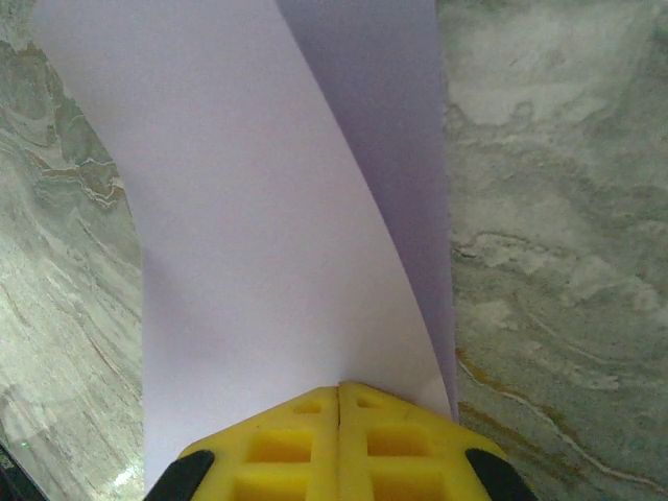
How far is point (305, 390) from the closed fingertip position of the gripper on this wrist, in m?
0.011

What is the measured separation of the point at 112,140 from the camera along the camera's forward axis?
0.124 meters

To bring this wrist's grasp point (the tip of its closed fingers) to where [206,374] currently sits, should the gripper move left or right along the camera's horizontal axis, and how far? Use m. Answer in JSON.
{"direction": "left", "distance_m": 0.041}

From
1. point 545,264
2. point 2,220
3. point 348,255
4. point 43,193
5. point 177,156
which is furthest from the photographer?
point 2,220

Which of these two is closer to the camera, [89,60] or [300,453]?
[300,453]

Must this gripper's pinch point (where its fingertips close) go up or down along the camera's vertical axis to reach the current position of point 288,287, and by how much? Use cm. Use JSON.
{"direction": "up", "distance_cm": 2.7}

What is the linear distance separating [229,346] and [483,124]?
0.289 ft

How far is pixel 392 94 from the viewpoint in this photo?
2.69 inches

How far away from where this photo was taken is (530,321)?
0.065m

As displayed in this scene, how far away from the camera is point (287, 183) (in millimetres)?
86

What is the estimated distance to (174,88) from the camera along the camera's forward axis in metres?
0.100

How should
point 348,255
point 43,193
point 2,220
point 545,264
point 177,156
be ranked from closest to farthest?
point 545,264 < point 348,255 < point 177,156 < point 43,193 < point 2,220

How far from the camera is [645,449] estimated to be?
60 millimetres

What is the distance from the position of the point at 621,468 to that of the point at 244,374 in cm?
8.7

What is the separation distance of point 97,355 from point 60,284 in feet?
0.120

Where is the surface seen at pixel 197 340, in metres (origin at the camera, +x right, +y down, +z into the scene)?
(-0.042, 0.028, 0.125)

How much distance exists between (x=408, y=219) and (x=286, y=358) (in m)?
0.050

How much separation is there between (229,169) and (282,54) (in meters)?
0.029

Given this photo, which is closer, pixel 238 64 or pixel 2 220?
pixel 238 64

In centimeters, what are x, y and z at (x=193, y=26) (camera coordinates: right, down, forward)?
(-3.2, -5.0, 9.0)

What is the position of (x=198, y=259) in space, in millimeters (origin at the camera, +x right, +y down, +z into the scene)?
(-38, 2, 113)

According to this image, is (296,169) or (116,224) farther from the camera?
(116,224)

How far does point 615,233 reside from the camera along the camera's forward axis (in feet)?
0.182

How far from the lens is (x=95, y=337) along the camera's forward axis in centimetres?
17.4

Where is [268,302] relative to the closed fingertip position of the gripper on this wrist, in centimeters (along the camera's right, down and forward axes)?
(-1.7, -2.3, 0.7)

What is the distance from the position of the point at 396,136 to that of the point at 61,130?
0.433 feet

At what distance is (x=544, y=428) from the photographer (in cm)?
6.9
